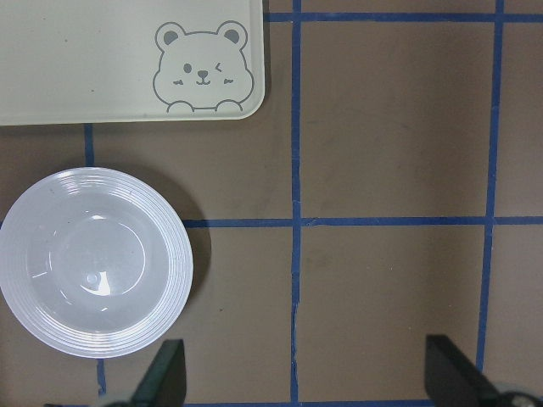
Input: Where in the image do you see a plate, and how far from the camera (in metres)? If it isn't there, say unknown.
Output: (93, 273), 0.476m
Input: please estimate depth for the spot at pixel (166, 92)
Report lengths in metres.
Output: Roughly 0.454m.
